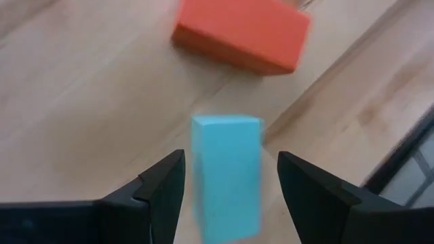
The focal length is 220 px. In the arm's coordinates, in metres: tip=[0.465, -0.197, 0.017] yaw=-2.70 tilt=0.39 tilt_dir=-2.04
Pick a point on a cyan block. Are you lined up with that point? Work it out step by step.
Cyan block: at (227, 172)
Where the gripper would land: (238, 162)
Gap right in the picture ≈ -0.007 m
Gap up in the picture ≈ -0.003 m
Picture right, in the arm's axes = (cos(yaw), sin(yaw)) = (cos(-2.70), sin(-2.70)) = (-0.904, -0.427)
Picture up, in the arm's axes = (-sin(yaw), cos(yaw)) = (0.427, -0.904)
Move = gap right * picture right + gap up * picture up = -0.007 * (-0.904, -0.427) + (-0.003) * (0.427, -0.904) = (0.005, 0.006) m
Target = tip + move = (0.465, -0.197) + (0.005, 0.006) = (0.470, -0.191) m
Distance to move = sqrt(0.005^2 + 0.006^2) = 0.008 m
Lined up (within 0.02 m)? 0.008 < 0.02, so yes
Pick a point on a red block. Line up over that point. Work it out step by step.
Red block: at (241, 34)
Where the gripper would land: (238, 162)
Gap right in the picture ≈ 0.000 m
Gap up in the picture ≈ 0.060 m
Picture right, in the arm's axes = (cos(yaw), sin(yaw)) = (cos(-2.70), sin(-2.70)) = (-0.904, -0.427)
Picture up, in the arm's axes = (-sin(yaw), cos(yaw)) = (0.427, -0.904)
Move = gap right * picture right + gap up * picture up = 0.000 * (-0.904, -0.427) + 0.060 * (0.427, -0.904) = (0.026, -0.054) m
Target = tip + move = (0.465, -0.197) + (0.026, -0.054) = (0.491, -0.251) m
Distance to move = sqrt(0.026^2 + (-0.054)^2) = 0.060 m
Lined up to begin with (within 0.02 m)? 0.060 >= 0.02, so no
